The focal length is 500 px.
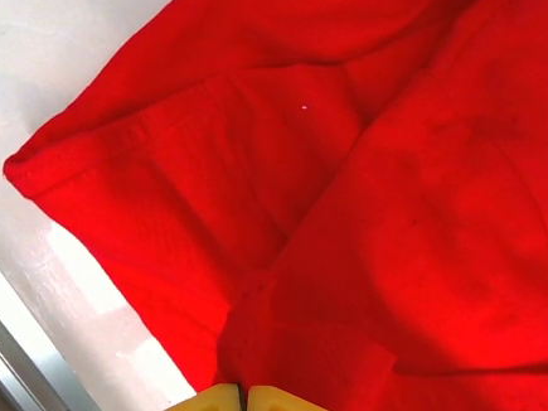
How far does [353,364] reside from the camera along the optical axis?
16.7 centimetres

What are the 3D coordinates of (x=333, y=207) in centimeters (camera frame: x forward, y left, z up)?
(16.7, -1.9, -0.1)

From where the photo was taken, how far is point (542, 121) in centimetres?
16.8

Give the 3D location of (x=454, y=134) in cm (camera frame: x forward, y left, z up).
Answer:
(16.9, -5.9, 2.3)

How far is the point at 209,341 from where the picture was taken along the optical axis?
0.543ft

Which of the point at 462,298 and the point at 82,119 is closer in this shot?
the point at 82,119

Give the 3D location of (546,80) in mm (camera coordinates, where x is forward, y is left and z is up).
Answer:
(165, -86, 40)

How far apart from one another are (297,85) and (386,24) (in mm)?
34

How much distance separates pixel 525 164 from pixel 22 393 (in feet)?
0.66

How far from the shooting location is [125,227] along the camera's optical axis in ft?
0.47

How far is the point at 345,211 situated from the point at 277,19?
2.52 inches

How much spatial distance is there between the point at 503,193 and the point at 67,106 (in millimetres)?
148

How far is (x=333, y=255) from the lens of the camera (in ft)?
0.55

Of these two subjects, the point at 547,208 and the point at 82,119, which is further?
the point at 547,208

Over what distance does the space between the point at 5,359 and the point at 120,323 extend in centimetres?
5.3

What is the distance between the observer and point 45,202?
139 millimetres

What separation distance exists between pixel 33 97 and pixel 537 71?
0.535 feet

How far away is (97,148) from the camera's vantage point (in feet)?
0.45

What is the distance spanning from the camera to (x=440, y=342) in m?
0.17

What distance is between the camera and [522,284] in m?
0.17
